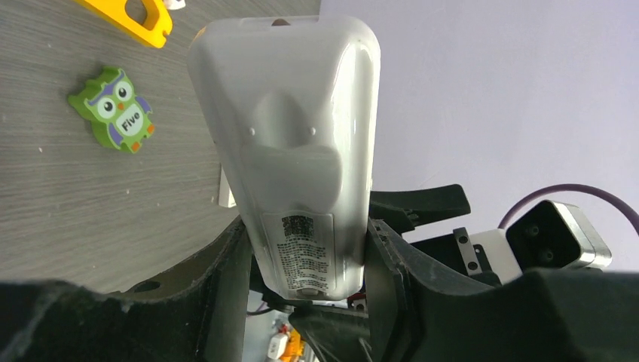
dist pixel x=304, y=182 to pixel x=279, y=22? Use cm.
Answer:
Best guess: 4.3cm.
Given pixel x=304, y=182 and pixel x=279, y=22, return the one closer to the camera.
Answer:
Pixel x=279, y=22, it seems.
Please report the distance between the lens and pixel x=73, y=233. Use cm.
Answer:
It's about 28.7cm away.
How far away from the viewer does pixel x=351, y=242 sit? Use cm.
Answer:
Depth: 12.2cm.
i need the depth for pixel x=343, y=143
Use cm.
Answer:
8.7cm.
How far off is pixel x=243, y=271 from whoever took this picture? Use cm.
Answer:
It's 11.1cm away.
